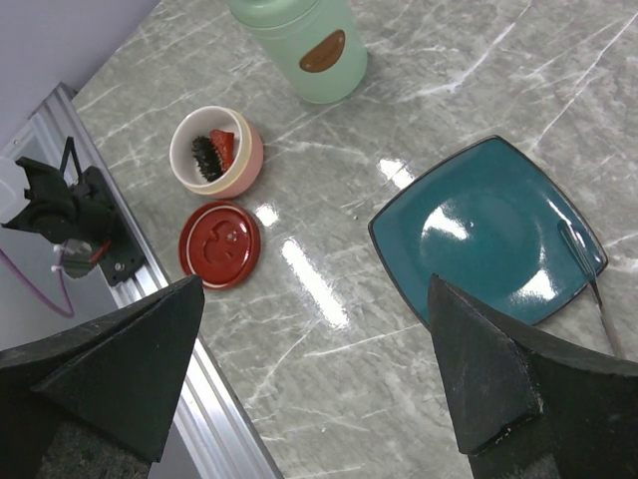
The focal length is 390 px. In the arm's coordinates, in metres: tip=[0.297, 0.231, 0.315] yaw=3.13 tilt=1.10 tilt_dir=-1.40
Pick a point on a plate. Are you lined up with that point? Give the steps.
Plate: pixel (475, 222)
Going straight down, the gripper lands at: (414, 304)
Gap right in the image ≈ 0.064 m
Gap up in the image ≈ 0.084 m
Image right, in the arm's axes = (cos(yaw), sin(yaw)) = (cos(3.13), sin(3.13)) = (-1.000, 0.012)
Image up, in the arm's axes = (-sin(yaw), cos(yaw)) = (-0.012, -1.000)
Move = gap right × image right + gap up × image up = 0.064 × (-1.000, 0.012) + 0.084 × (-0.012, -1.000) = (-0.065, -0.083) m
Goal = tip + move = (0.297, 0.231) + (-0.065, -0.083) = (0.232, 0.148) m
Distance to move = √((-0.065)² + (-0.083)²) = 0.105 m
Lined up (within 0.02 m)? 0.105 ≥ 0.02, so no
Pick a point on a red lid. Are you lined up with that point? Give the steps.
Red lid: pixel (220, 241)
Going straight down, the gripper lands at: (414, 304)
Gap right in the image ≈ -0.253 m
Gap up in the image ≈ 0.082 m
Image right, in the arm's axes = (cos(yaw), sin(yaw)) = (cos(3.13), sin(3.13)) = (-1.000, 0.012)
Image up, in the arm's axes = (-sin(yaw), cos(yaw)) = (-0.012, -1.000)
Move = gap right × image right + gap up × image up = -0.253 × (-1.000, 0.012) + 0.082 × (-0.012, -1.000) = (0.252, -0.085) m
Goal = tip + move = (0.297, 0.231) + (0.252, -0.085) = (0.549, 0.146) m
Distance to move = √(0.252² + (-0.085)²) = 0.266 m
Lined up (within 0.02 m)? 0.266 ≥ 0.02, so no
